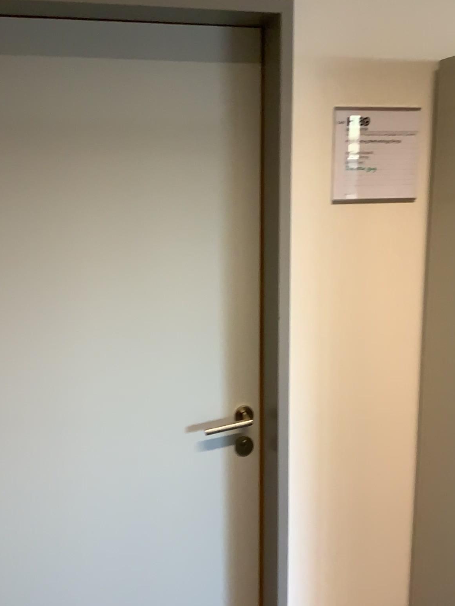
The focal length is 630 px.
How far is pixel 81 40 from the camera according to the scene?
1.40 meters

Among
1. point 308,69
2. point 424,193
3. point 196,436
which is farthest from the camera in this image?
point 196,436

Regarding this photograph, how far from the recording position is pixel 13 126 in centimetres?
141

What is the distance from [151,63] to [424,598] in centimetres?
150

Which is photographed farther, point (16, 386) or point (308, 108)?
point (16, 386)

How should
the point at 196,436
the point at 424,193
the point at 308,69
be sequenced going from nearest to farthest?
the point at 308,69
the point at 424,193
the point at 196,436

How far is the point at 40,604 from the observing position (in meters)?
1.67

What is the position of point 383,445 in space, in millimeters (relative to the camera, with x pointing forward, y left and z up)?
(1648, -401, -367)

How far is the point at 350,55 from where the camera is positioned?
1.42m

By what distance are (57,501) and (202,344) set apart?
21.3 inches

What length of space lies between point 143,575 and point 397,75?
4.68 ft

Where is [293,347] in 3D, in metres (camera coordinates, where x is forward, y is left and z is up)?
(1.55, -0.16, -0.11)

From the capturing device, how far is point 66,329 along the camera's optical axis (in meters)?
1.53

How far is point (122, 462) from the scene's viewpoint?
164cm

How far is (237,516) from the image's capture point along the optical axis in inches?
68.5

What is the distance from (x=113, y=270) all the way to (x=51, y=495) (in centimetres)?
59

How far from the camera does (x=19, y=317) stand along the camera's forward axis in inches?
59.1

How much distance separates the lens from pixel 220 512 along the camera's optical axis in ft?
5.69

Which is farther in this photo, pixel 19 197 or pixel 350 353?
pixel 350 353

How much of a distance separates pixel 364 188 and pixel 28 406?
3.18 ft

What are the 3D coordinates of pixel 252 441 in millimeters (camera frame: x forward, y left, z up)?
(1703, -67, -371)

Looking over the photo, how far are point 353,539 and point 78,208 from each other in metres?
1.10

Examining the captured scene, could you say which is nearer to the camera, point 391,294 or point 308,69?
point 308,69
